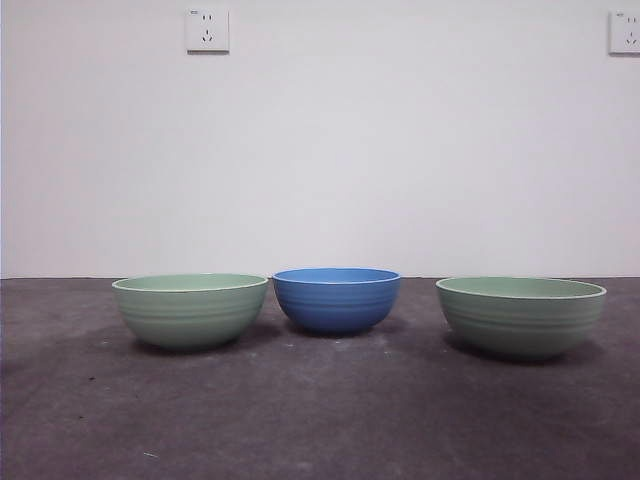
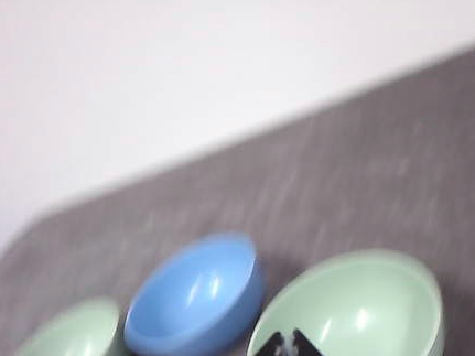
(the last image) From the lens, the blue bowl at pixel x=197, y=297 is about 50.9 centimeters away.
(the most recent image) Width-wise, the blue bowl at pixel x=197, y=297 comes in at 12.9 centimeters.
